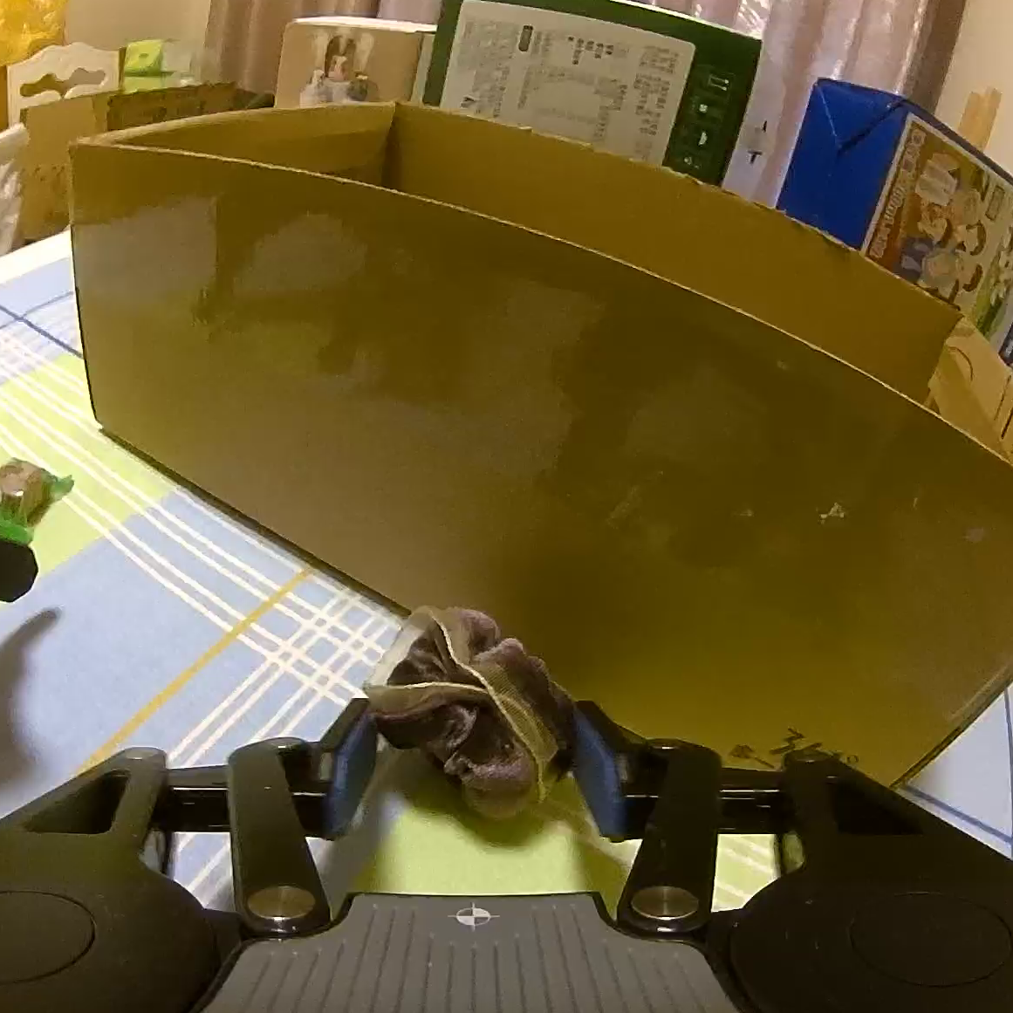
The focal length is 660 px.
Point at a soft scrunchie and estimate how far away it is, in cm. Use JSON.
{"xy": [474, 723], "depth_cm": 13.0}
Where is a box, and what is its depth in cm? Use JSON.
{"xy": [561, 442], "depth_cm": 14.5}
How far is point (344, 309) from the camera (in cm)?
15.1
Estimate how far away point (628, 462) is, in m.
0.138
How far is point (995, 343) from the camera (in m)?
0.350
